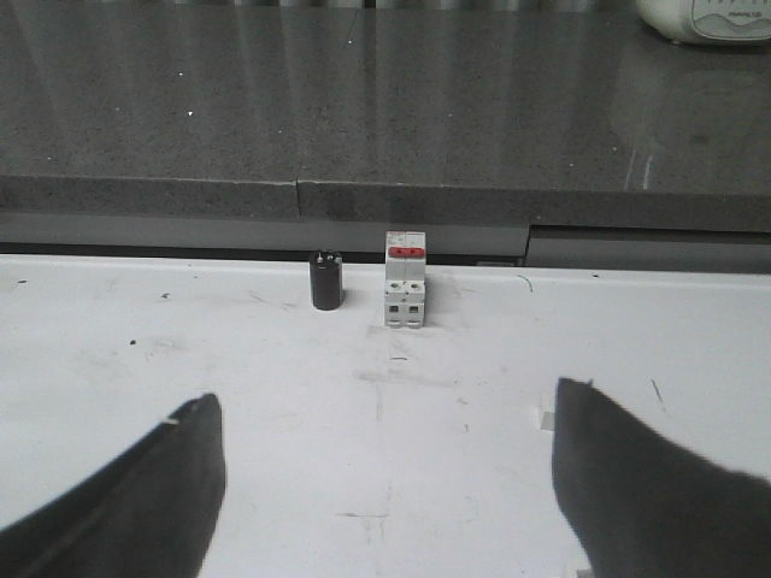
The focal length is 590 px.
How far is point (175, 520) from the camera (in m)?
0.092
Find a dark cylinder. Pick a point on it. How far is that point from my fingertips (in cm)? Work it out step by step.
Where the fingertips would meet: at (397, 437), depth ≈ 11.7 cm
Dark cylinder: at (325, 261), depth ≈ 53.2 cm
Ahead = object depth - fingertip depth = 53.2 - 11.7 = 41.5 cm
Right of the fingertips ≈ -5.3 cm
Down from the fingertips ≈ -4.4 cm
Straight-line distance = sqrt(ahead^2 + right^2 + down^2) = sqrt(41.5^2 + (-5.3)^2 + (-4.4)^2) = 42.1 cm
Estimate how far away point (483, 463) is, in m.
0.428
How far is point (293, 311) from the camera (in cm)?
55.6
